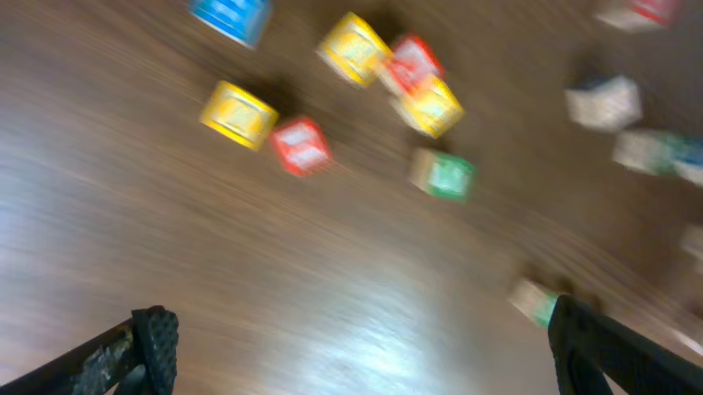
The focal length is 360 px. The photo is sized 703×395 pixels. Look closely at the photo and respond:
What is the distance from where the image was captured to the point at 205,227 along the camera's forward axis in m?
0.275

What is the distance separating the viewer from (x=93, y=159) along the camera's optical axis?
245 mm

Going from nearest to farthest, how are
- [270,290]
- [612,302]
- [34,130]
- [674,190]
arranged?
[34,130] → [270,290] → [674,190] → [612,302]

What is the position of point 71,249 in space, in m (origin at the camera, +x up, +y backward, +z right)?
(-0.038, -0.259, -0.205)

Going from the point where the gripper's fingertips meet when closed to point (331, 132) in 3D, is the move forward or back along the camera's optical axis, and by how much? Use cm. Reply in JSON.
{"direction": "forward", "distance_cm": 17.9}

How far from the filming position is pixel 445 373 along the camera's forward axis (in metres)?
0.375

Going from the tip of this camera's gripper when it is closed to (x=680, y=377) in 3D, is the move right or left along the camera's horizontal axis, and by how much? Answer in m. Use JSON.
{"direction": "right", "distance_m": 0.057}

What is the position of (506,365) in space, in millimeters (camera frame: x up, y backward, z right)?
(-186, -392, 171)

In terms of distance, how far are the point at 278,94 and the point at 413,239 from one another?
0.167 m

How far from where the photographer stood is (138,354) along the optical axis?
3.08 inches

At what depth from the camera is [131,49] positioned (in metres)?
0.231

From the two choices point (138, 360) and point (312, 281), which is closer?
point (138, 360)

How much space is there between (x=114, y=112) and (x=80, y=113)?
0.81 inches

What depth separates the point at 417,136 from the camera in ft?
0.952

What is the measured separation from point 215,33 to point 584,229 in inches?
14.81

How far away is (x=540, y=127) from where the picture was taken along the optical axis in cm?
31.2

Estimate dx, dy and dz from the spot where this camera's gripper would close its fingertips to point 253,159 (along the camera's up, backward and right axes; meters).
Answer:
(0.063, -0.173, -0.073)

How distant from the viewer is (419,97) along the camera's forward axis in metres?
0.249

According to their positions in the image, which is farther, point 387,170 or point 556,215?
point 556,215

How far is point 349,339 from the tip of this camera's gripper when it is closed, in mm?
261

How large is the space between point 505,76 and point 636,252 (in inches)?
10.19

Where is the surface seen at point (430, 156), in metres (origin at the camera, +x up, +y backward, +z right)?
(0.033, -0.277, 0.060)

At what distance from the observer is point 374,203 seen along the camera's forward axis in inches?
11.79

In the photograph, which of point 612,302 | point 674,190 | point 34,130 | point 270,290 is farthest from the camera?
point 612,302

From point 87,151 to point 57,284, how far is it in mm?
106

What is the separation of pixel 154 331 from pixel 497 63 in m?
0.296

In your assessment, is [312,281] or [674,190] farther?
[674,190]
